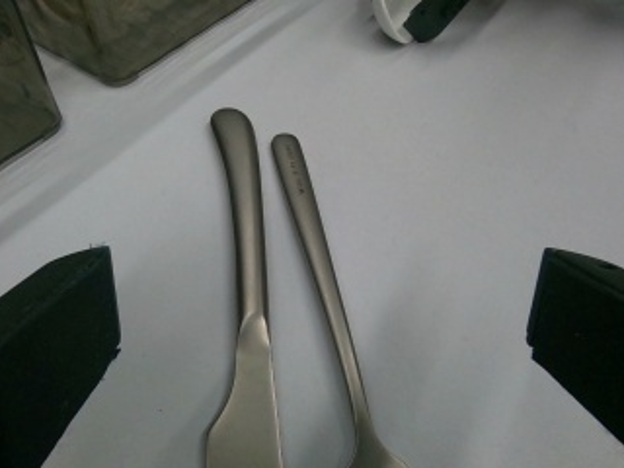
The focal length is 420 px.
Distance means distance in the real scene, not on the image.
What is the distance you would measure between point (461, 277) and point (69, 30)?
8.00 inches

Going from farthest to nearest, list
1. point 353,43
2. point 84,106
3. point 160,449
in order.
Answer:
point 353,43 > point 84,106 > point 160,449

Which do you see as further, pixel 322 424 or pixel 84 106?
pixel 84 106

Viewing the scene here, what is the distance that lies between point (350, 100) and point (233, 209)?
3.74 inches

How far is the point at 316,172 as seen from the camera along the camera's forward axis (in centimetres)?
18.8

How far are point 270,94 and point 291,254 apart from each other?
0.096m

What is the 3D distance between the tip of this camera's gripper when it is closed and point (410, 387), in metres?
0.058

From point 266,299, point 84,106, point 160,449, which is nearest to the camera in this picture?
point 160,449

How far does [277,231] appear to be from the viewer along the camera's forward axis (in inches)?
6.59

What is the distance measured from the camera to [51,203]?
0.526 feet

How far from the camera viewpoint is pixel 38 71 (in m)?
0.160

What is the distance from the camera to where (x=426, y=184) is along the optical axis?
193mm

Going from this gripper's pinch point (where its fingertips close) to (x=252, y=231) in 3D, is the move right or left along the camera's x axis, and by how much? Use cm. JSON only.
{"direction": "left", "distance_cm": 2.5}

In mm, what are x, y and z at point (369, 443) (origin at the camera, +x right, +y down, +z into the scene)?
(17, 62, 126)

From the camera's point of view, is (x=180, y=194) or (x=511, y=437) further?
(x=180, y=194)

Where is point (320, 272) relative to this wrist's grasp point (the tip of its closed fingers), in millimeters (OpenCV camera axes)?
(1, 7, 44)

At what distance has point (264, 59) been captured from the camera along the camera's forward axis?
232 mm

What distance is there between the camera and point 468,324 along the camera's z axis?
0.511 ft

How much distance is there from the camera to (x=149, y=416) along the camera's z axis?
0.123 metres

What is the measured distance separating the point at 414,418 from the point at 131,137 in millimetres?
161

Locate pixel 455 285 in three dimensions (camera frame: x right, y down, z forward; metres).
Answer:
(0.054, 0.020, 0.165)

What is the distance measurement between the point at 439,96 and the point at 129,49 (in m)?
0.160

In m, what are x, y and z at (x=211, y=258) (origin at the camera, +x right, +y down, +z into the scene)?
(-0.038, 0.009, 0.156)

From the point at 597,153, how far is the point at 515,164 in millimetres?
49

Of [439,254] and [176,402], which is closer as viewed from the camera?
[176,402]

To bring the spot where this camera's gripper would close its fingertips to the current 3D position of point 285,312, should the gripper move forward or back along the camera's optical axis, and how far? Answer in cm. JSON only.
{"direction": "forward", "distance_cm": 3.4}

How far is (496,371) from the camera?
147 millimetres
